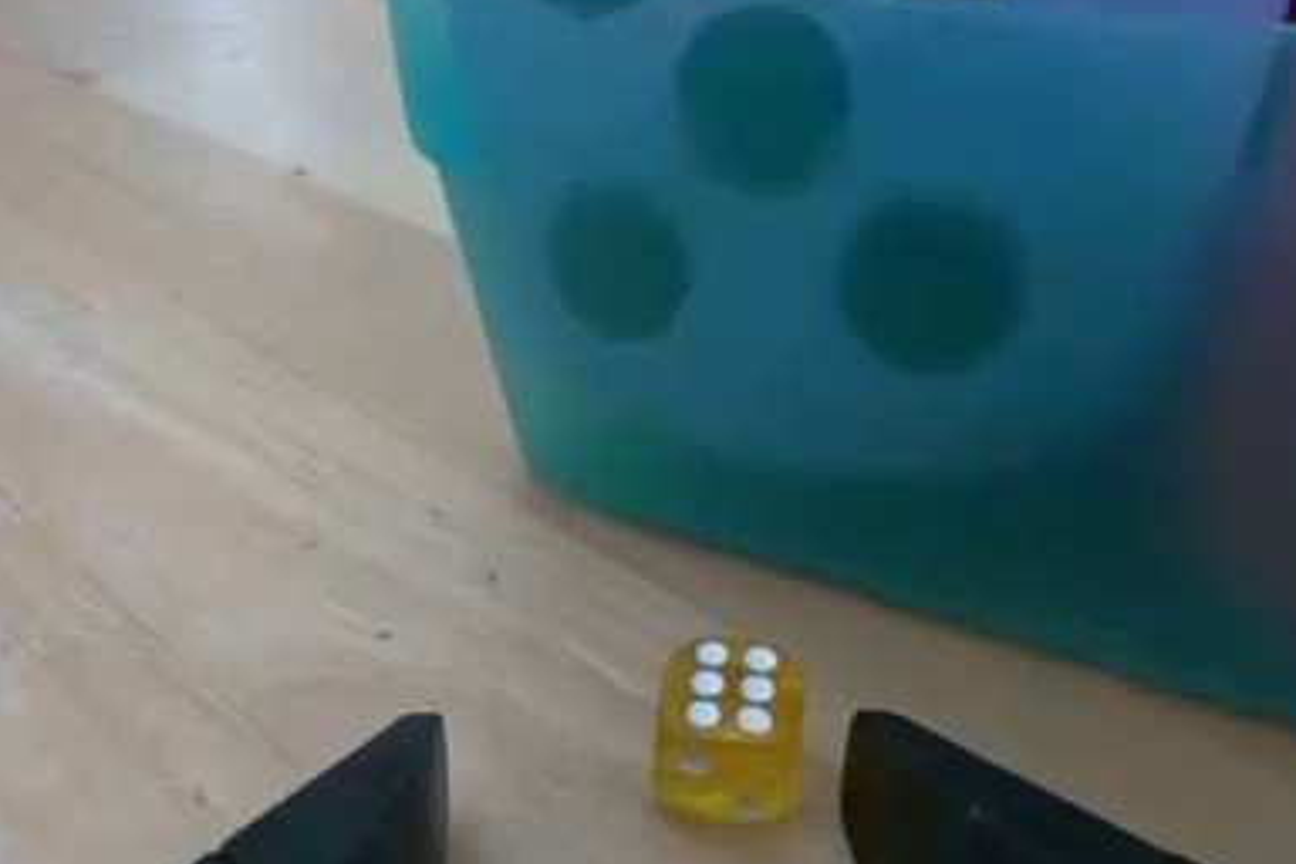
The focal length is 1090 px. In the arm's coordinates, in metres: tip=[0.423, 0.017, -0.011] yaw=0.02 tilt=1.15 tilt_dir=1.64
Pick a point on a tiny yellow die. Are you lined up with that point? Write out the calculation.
Tiny yellow die: at (734, 734)
Spot straight below the gripper: (645, 761)
Offset right in the picture ≈ 0.008 m
Offset up in the picture ≈ -0.003 m
Picture right, in the arm's axes = (cos(yaw), sin(yaw)) = (cos(0.02), sin(0.02)) = (1.000, 0.020)
Picture up, in the arm's axes = (-sin(yaw), cos(yaw)) = (-0.020, 1.000)
Move = offset right · picture right + offset up · picture up = 0.008 · (1.000, 0.020) + (-0.003) · (-0.020, 1.000) = (0.008, -0.003) m
New position = tip + move = (0.423, 0.017) + (0.008, -0.003) = (0.431, 0.014) m
Length of the move = √(0.008² + (-0.003)²) = 0.009 m
Lined up (within 0.02 m)? 0.009 < 0.02, so yes
